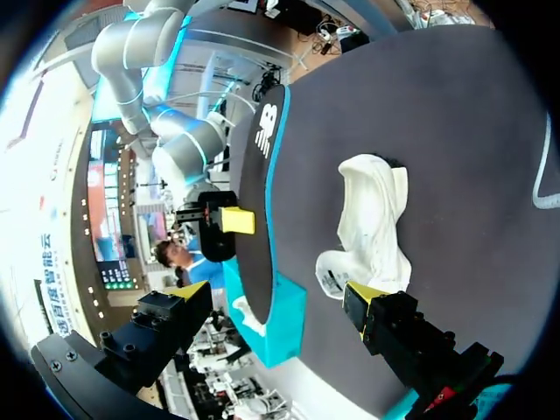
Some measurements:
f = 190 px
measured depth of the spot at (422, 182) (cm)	23.4
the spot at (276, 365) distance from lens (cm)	48.0
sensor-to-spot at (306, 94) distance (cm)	44.1
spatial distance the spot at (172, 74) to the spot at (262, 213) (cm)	155.5
